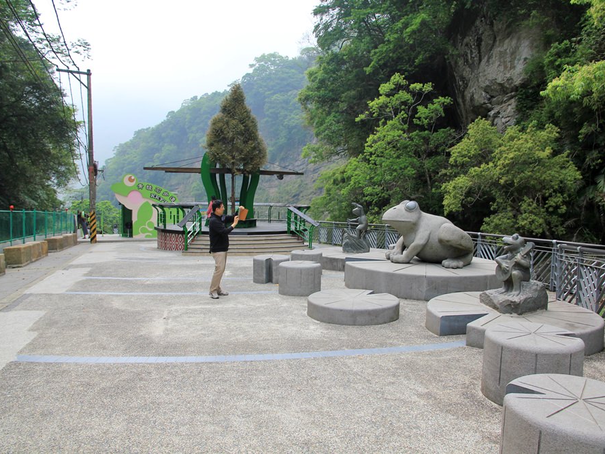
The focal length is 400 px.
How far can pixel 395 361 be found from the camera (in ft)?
13.8

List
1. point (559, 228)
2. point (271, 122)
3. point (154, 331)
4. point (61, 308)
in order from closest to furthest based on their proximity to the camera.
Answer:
point (154, 331), point (61, 308), point (559, 228), point (271, 122)

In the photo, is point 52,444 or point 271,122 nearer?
point 52,444

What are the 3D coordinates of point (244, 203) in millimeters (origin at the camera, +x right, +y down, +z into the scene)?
(-2707, -1118, 18779)

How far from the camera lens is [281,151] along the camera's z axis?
6758 cm

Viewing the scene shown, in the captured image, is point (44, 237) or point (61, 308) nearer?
point (61, 308)

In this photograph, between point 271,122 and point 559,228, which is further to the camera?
point 271,122

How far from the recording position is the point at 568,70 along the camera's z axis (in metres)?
9.32

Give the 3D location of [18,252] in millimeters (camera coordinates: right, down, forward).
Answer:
(-8177, 725, 11700)

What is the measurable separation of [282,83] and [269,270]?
76011mm

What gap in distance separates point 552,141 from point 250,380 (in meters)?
12.2

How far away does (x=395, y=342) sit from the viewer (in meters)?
4.86

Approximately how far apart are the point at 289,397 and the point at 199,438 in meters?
0.85

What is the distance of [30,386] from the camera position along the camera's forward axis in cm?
364

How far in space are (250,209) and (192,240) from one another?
473 centimetres

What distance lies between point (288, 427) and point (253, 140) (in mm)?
15537

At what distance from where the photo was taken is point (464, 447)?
2.65 meters

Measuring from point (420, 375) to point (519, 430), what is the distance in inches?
66.6

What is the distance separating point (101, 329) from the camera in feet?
17.7

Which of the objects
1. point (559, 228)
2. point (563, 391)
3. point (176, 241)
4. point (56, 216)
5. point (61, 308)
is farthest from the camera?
point (56, 216)

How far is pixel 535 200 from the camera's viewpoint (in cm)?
1208

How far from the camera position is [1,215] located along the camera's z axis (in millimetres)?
12306

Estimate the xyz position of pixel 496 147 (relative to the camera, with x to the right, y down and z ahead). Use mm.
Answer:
(6267, -2571, 12659)
